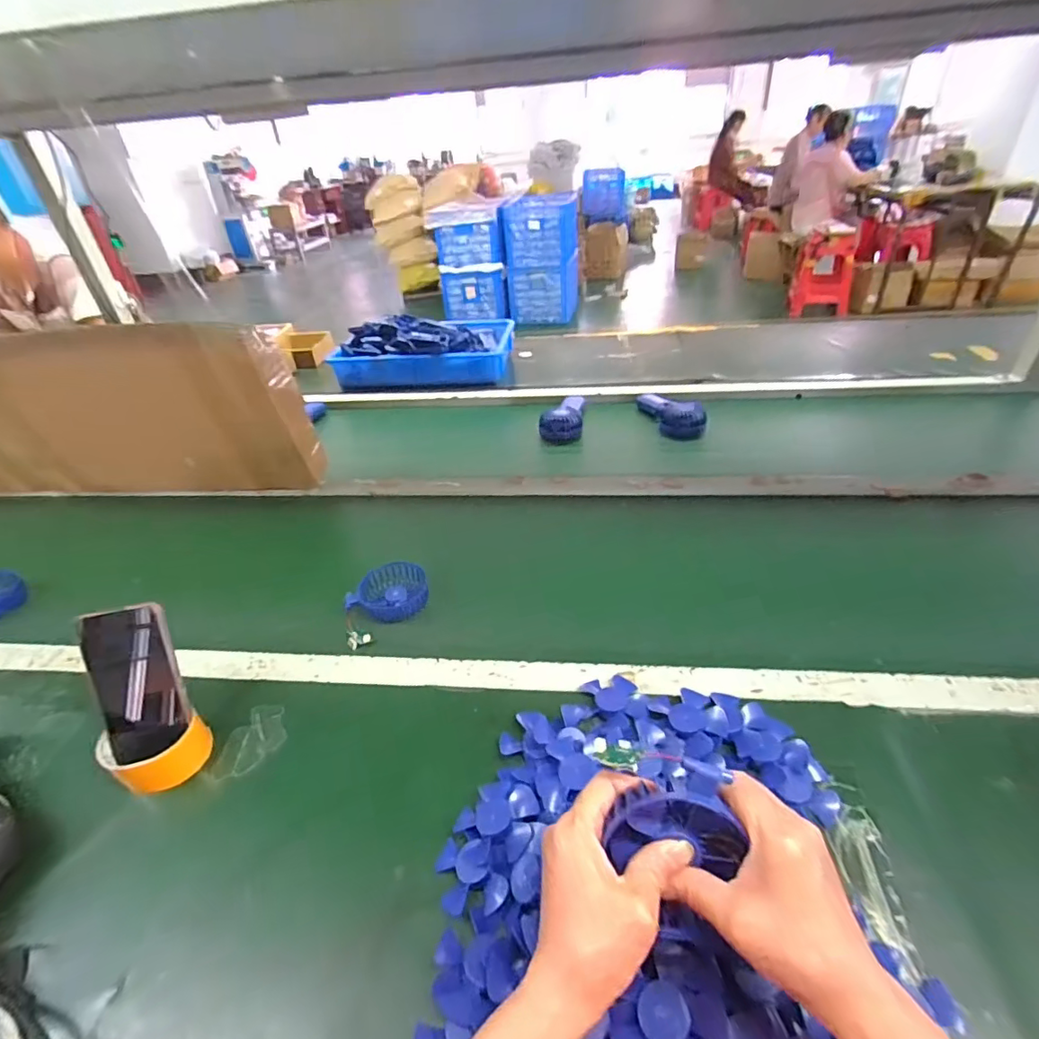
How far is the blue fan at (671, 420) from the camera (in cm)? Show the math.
Endpoints: (636, 406), (707, 419)
Actual size ≈ 15.0 cm
Apparent size = √((707 - 636)² + (419 - 406)²) = 72 px
Focal length ≈ 520 px
Distance = focal length × actual size / apparent size = 520 × 15.0 / 72 = 108.3 cm
